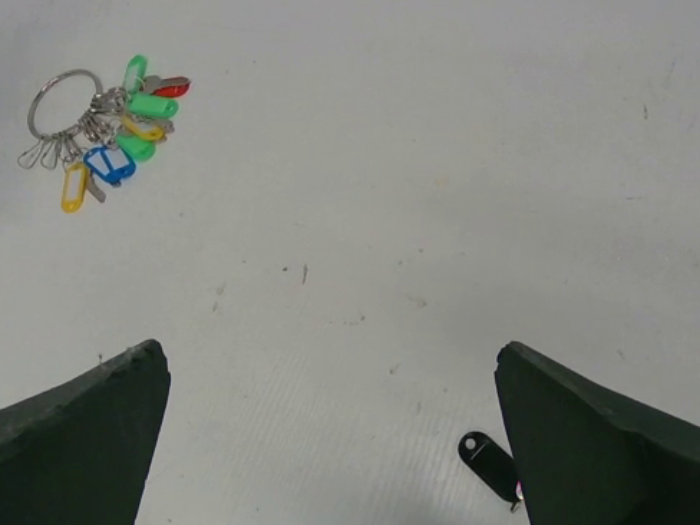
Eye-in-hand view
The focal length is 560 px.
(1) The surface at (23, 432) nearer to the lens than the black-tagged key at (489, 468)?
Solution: Yes
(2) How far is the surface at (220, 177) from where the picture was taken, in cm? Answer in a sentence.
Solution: The depth of the surface at (220, 177) is 46.4 cm.
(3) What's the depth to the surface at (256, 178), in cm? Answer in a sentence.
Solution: Looking through the camera, the surface at (256, 178) is about 45.4 cm away.
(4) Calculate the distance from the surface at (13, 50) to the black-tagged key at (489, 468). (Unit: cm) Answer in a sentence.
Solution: Going straight from the surface at (13, 50) to the black-tagged key at (489, 468) covers 63.6 cm.
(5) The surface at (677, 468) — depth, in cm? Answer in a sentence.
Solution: The distance from the camera to the surface at (677, 468) is 7.1 cm.
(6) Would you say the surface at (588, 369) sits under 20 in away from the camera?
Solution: Yes
